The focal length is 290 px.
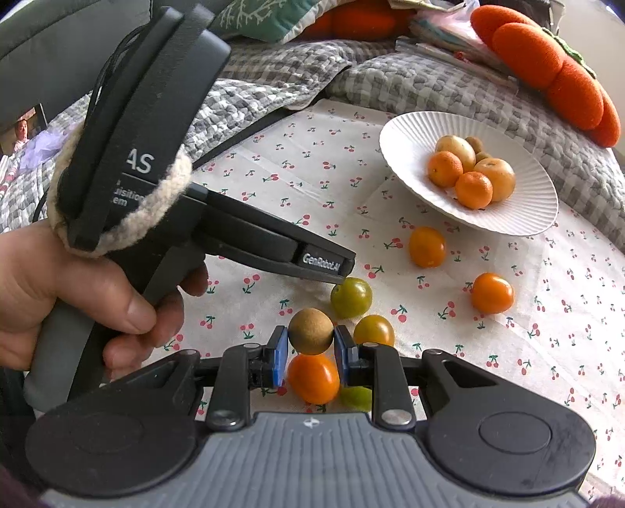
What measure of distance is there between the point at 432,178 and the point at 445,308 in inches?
5.33

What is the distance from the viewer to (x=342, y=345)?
0.368ft

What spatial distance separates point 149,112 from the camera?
62 mm

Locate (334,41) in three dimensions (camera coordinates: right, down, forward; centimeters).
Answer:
(4.5, -42.6, 43.1)

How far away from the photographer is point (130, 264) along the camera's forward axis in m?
0.108

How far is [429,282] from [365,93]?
316mm

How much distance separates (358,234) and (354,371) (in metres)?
0.177

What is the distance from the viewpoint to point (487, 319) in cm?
20.3

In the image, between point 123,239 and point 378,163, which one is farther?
point 378,163

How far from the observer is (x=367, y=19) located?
0.435 m

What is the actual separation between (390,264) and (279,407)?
144 millimetres

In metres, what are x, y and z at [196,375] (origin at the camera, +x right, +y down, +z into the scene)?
(-0.036, 0.035, 0.083)

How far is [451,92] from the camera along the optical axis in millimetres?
325

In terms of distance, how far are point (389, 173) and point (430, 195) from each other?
0.258 feet

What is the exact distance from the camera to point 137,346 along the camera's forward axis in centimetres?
11.0

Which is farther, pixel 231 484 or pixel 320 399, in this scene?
pixel 320 399

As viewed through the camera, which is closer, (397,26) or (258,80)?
(258,80)

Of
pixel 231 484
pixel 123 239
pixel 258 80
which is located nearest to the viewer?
pixel 231 484

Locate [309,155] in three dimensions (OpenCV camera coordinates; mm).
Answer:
(-1, -132, 331)

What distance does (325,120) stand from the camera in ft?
1.231

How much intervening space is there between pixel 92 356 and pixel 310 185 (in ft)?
0.839

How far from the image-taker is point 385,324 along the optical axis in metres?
0.185

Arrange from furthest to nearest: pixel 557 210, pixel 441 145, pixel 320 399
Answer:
pixel 441 145, pixel 557 210, pixel 320 399
